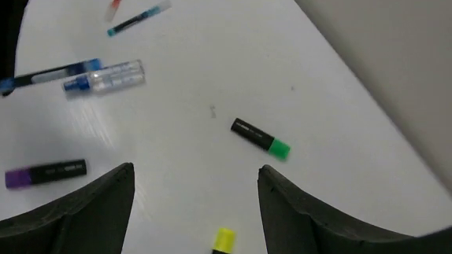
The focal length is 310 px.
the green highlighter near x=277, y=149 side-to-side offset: Right by 12.1cm
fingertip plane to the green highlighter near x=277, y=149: 22.8cm
